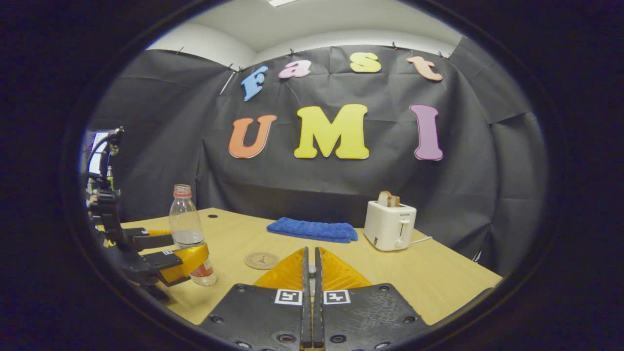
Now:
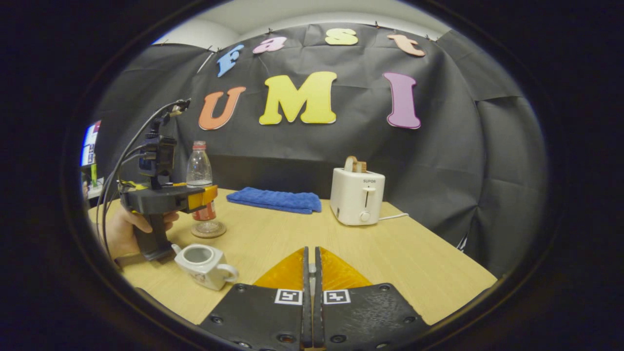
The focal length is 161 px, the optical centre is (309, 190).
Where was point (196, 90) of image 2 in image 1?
[222, 113]
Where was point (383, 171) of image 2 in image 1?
[412, 201]
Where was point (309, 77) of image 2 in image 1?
[341, 110]
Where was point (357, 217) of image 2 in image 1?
[393, 244]
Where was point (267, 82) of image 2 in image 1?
[299, 112]
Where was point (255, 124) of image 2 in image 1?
[290, 156]
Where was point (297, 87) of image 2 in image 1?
[330, 121]
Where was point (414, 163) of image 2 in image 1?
[437, 191]
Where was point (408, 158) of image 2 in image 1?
[432, 187]
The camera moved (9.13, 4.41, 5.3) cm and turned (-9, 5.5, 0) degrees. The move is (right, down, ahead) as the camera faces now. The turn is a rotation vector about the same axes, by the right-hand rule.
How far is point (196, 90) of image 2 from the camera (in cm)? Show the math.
Match in image 1: (222, 113)
Lens distortion: too large to triangulate
Depth by eye ≈ 64.8 cm
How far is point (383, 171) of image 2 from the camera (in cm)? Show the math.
Match in image 1: (412, 201)
Lens distortion: too large to triangulate
Depth by eye ≈ 61.5 cm
